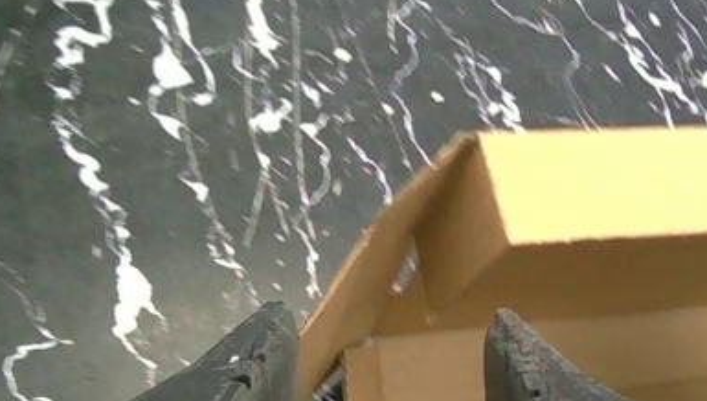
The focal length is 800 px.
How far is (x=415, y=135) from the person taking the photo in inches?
14.26

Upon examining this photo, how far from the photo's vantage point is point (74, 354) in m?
0.28

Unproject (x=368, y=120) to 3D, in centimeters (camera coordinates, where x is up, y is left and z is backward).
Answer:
(3.6, -0.7, -36.1)

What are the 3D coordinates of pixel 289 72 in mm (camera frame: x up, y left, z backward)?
(58, 29, -368)

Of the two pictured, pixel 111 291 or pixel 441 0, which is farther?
pixel 441 0

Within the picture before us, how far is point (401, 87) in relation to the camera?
1.237 ft

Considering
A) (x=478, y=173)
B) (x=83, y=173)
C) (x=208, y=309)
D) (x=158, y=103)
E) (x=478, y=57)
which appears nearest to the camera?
(x=478, y=173)

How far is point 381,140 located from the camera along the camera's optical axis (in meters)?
0.36

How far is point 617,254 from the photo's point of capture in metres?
0.19

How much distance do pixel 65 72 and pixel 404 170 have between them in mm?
150

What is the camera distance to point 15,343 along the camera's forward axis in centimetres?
27.7

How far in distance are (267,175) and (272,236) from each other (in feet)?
0.10

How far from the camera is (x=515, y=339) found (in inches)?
4.79

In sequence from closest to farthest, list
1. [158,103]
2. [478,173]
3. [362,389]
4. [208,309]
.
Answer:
[478,173] < [362,389] < [208,309] < [158,103]

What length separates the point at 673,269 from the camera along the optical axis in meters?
0.22

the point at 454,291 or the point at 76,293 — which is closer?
the point at 454,291

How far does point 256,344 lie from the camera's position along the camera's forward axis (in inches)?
4.77

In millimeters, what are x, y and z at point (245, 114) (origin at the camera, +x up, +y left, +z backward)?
(37, 46, -350)

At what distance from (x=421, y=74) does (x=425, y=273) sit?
18.6 cm

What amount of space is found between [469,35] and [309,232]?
5.84 inches

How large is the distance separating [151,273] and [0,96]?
0.332 feet

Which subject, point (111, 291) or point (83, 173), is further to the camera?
point (83, 173)

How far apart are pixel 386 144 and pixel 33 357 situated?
168 millimetres
